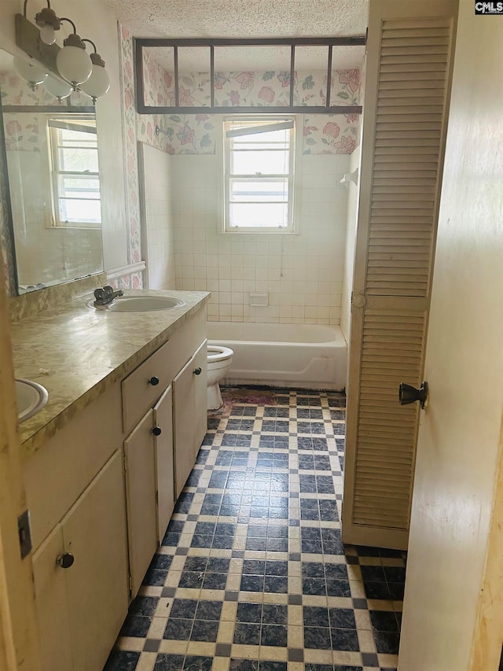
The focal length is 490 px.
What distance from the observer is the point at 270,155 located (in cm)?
421

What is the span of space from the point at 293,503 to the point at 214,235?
8.89 ft

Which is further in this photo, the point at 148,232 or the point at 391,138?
the point at 148,232

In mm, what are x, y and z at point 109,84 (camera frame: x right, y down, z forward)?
(-752, -1329, 2574)

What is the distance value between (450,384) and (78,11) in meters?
2.56

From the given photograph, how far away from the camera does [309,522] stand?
215cm

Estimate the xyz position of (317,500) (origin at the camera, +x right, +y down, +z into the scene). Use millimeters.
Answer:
(317, 789, 2320)

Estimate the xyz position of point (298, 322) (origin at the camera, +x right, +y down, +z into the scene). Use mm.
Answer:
(425, -114, 4410)

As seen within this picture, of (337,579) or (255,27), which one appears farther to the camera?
(255,27)

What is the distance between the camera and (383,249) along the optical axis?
1.71m

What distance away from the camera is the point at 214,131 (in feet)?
13.6

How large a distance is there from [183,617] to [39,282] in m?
1.41

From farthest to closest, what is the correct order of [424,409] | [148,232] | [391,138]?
[148,232], [391,138], [424,409]

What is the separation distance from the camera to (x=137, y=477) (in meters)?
1.59

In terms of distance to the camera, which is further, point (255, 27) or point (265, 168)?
point (265, 168)

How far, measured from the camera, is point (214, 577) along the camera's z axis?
1803mm

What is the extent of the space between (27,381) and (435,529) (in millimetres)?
972

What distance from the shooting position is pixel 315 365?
3.75m

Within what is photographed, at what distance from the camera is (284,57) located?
3.58 metres

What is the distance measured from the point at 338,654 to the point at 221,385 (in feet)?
8.26

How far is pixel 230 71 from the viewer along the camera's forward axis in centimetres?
392

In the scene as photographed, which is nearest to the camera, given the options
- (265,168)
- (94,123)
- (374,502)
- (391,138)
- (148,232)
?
(391,138)

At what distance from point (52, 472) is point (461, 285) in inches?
34.6
